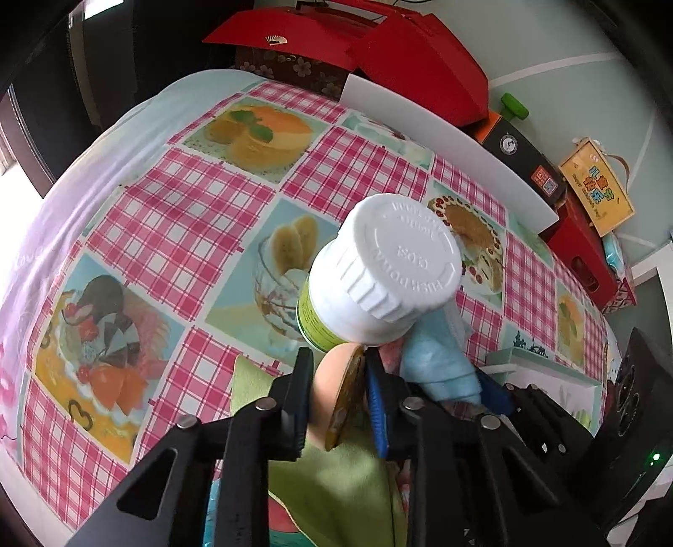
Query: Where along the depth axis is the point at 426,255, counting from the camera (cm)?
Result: 9.0
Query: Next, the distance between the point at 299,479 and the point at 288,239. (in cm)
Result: 16.0
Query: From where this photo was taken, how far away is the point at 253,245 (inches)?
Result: 7.0
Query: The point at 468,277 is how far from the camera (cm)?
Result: 22.5
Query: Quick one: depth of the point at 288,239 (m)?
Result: 0.189
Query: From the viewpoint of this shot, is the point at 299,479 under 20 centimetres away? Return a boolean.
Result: True
